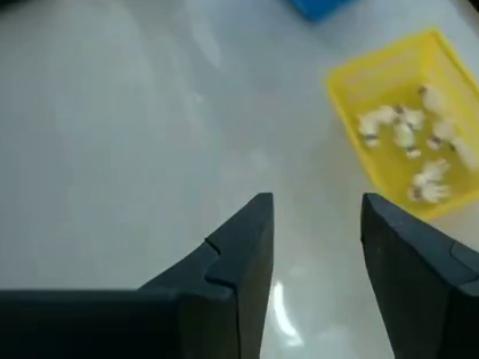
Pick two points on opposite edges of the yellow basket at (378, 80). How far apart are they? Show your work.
Actual size ≈ 15.3 cm
Edges: (388, 46), (467, 203)
Size in pixels = √((467 - 388)² + (203 - 46)²) = 176 px
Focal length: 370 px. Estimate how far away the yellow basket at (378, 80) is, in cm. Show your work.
Distance from the camera = focal length × actual size / size in pixels = 370 × 15.3 / 176 = 32.2 cm
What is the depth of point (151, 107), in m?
0.43
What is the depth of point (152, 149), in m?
0.41
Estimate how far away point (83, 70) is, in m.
0.47
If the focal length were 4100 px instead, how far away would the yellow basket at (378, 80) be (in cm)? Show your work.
Distance from the camera = focal length × actual size / size in pixels = 4100 × 15.3 / 176 = 356.4 cm
